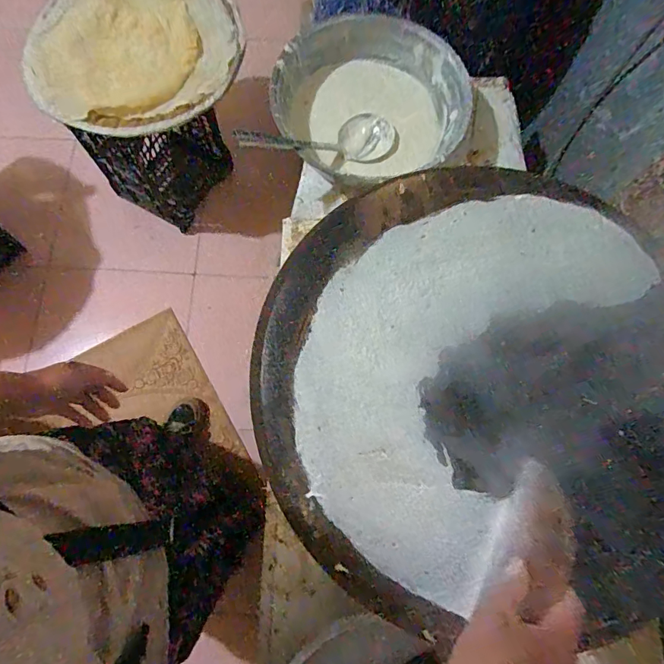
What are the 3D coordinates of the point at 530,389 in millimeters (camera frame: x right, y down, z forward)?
(217, 64, 489)

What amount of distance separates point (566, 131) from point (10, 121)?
1.899 meters

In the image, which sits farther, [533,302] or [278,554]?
[278,554]

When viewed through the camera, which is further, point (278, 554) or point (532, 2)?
point (532, 2)

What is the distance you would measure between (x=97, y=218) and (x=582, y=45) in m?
1.483

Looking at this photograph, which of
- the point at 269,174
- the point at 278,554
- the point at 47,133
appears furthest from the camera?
the point at 47,133

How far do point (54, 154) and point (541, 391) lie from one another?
1907 millimetres

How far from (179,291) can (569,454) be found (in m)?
1.312

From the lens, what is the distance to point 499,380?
48.9cm

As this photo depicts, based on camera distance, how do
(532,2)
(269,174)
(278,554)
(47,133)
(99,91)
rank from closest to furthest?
(278,554)
(532,2)
(99,91)
(269,174)
(47,133)

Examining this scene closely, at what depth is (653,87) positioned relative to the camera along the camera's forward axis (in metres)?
0.791

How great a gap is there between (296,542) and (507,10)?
1.097 meters

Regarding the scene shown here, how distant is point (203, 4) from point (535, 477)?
132.3cm

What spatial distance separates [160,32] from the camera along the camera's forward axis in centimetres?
107.9

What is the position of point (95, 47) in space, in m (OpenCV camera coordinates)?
(-0.632, -0.759, 1.093)

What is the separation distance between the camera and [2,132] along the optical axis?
158.0 cm

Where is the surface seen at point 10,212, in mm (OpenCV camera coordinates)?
(-1096, -406, 1383)

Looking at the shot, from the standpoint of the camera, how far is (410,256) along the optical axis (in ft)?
1.724

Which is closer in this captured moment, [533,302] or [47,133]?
[533,302]

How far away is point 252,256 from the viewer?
146.8 centimetres

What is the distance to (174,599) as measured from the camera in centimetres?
79.4

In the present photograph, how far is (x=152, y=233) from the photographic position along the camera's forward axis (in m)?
1.489

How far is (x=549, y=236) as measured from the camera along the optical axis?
54.2 cm
